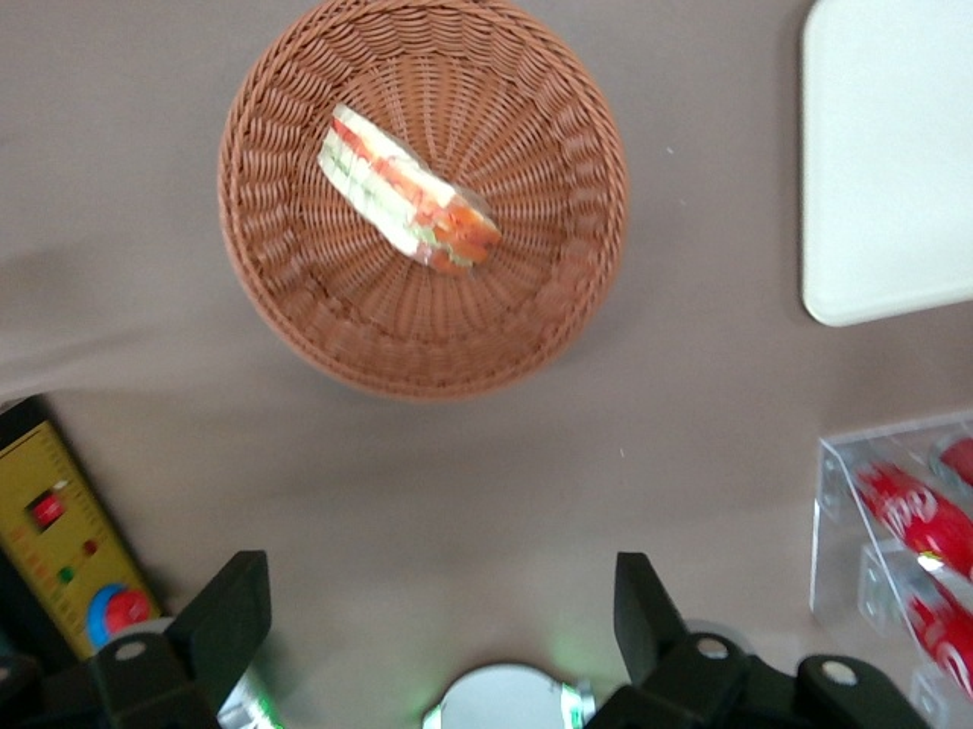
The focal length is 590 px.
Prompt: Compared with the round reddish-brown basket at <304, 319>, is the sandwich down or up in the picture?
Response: up

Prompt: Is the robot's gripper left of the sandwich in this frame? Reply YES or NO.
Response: NO

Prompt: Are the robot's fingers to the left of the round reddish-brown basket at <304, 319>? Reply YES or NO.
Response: NO

